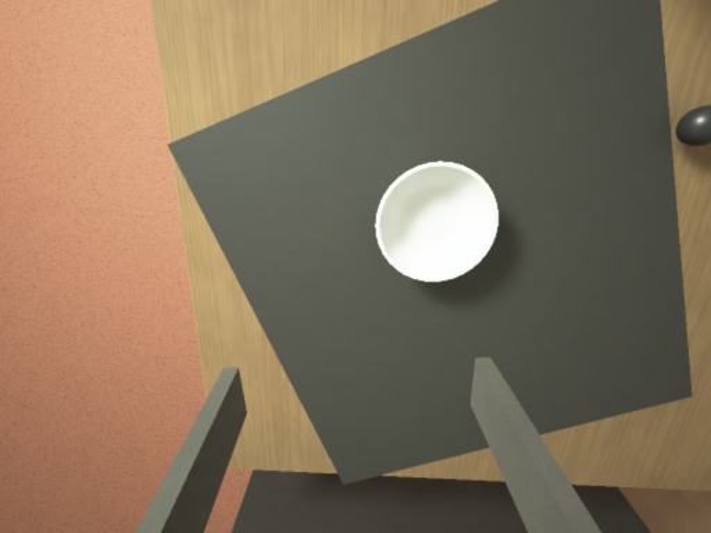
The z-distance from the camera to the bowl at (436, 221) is 32 cm.
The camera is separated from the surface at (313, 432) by 42 cm.
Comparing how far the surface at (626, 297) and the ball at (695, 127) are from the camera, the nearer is the ball at (695, 127).
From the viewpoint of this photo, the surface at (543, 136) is 30 cm away.
